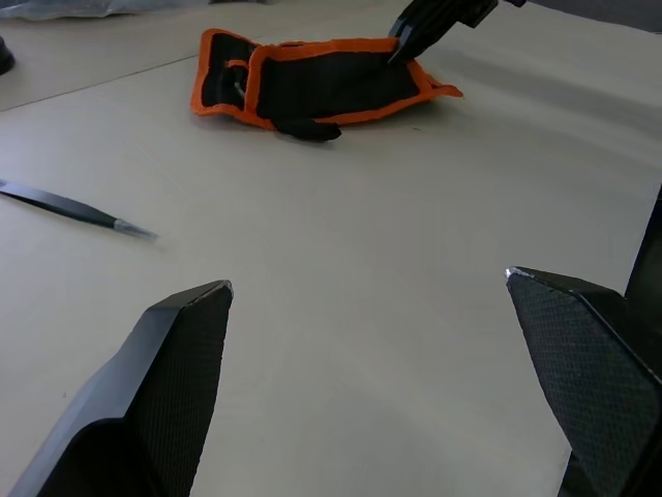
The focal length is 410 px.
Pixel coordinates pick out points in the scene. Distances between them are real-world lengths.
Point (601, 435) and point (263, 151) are 25.1 centimeters apart.
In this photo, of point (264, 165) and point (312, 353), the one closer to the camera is point (312, 353).
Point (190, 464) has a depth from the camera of 7.3 centimeters.
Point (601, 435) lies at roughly 6.7 centimeters from the camera.
